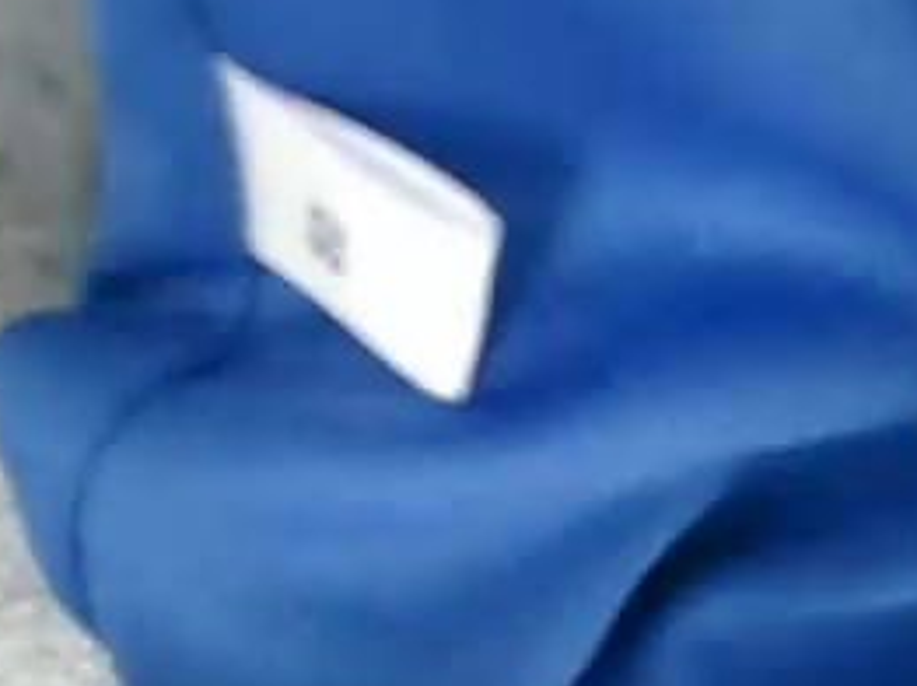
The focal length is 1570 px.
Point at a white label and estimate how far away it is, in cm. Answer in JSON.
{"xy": [358, 229], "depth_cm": 8.7}
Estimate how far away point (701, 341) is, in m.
0.09
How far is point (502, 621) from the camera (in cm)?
10.1
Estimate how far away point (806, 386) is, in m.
0.09
